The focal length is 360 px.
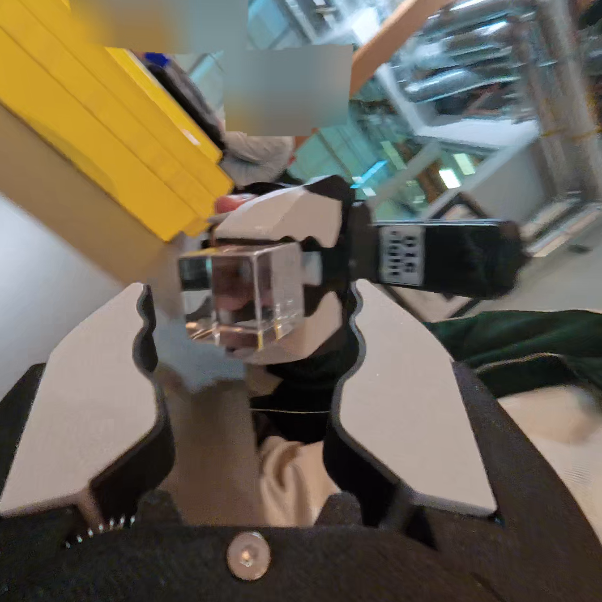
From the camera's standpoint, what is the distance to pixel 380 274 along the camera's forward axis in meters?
0.27

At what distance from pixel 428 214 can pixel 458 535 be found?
3.416 ft

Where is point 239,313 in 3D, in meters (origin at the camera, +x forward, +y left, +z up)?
(0.133, 0.024, -0.004)

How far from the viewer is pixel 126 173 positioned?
0.35 metres

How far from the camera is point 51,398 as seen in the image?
72 mm

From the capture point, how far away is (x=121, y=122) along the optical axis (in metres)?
0.32

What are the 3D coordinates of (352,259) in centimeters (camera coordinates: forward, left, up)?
(22.6, -2.9, 2.5)

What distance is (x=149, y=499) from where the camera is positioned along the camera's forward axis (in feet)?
0.18

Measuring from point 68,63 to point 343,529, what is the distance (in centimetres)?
39.1

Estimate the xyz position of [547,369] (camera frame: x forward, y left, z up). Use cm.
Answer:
(38.0, -23.2, -6.6)

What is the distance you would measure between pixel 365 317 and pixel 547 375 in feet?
1.16

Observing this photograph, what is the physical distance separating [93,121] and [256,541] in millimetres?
381

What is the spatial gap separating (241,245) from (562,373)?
36.6 cm

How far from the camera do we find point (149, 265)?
1.062 ft

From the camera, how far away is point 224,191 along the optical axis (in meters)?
0.37

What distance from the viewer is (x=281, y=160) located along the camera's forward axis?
2.11 meters

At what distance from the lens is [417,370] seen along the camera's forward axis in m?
0.09
